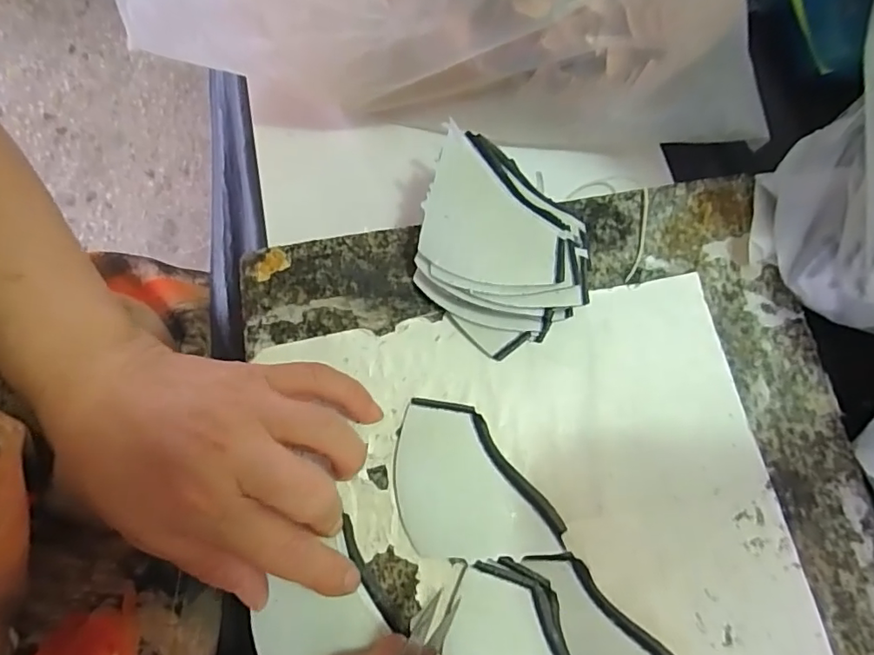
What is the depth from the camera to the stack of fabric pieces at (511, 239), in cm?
29.0
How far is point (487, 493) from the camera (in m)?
0.267
